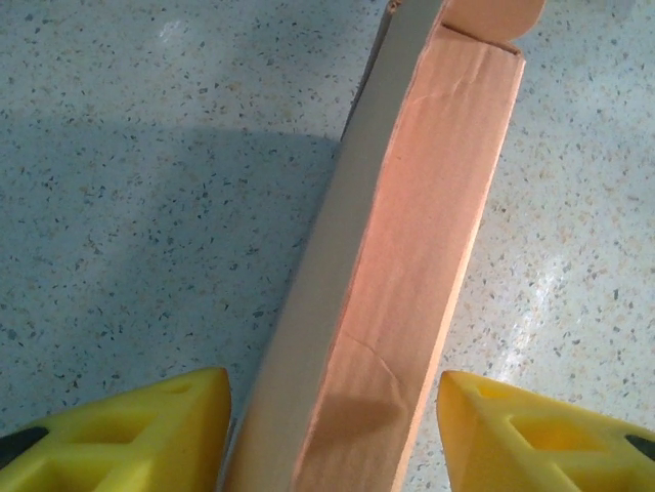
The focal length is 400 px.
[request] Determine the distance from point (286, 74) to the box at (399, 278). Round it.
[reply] ~7 inches
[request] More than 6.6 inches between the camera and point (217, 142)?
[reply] yes
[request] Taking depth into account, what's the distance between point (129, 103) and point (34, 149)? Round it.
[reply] ~2 inches
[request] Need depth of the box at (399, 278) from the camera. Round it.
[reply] ~4 inches
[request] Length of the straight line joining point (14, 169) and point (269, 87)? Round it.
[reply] ~5 inches
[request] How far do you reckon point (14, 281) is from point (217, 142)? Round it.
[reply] ~5 inches
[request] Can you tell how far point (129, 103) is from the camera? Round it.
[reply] ~8 inches
